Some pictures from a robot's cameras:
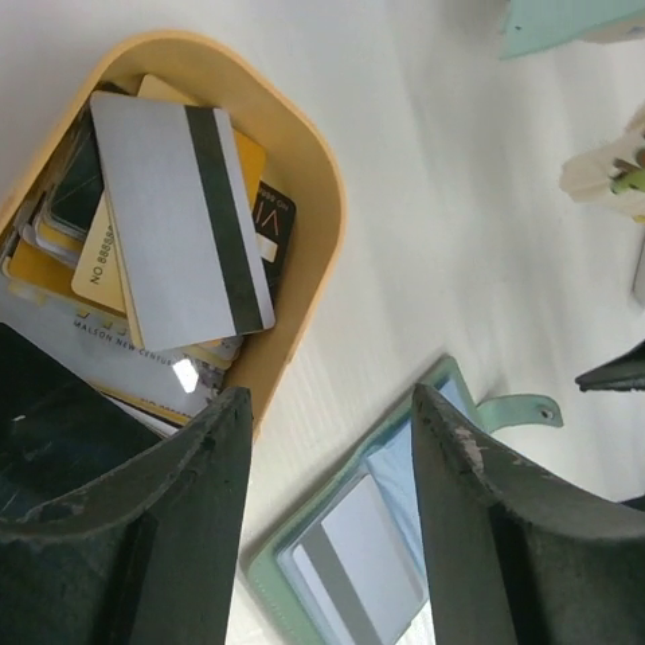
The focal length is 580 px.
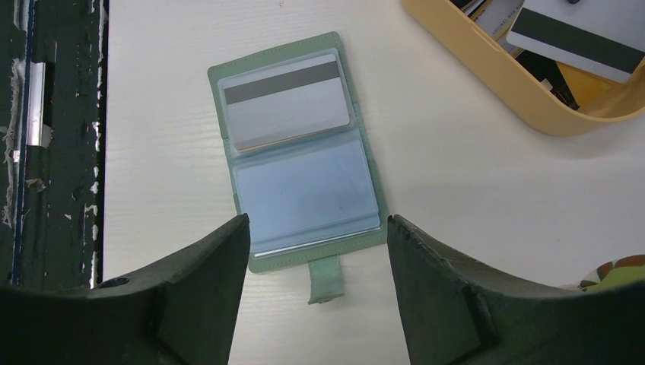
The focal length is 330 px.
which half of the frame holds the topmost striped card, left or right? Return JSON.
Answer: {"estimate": "right"}
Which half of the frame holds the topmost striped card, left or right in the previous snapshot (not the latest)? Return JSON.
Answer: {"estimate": "left"}
